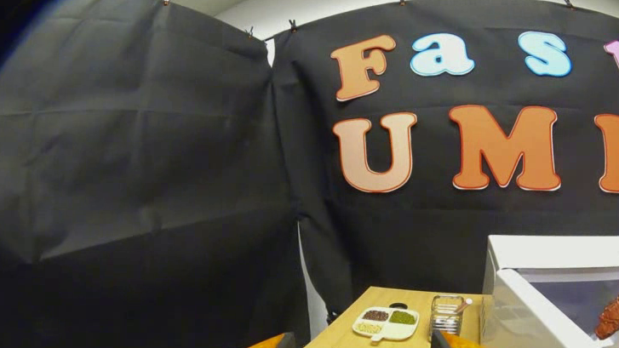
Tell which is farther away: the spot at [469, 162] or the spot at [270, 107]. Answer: The spot at [270, 107]
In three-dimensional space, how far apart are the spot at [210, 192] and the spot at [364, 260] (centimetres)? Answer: 65.0 cm
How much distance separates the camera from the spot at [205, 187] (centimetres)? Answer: 79.1 cm
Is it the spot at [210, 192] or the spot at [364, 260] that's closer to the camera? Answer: The spot at [210, 192]
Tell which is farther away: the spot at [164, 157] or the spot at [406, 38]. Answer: The spot at [406, 38]
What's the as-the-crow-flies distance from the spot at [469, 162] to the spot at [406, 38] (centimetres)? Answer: 61.1 cm
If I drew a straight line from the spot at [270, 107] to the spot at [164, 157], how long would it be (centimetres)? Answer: 59.2 cm
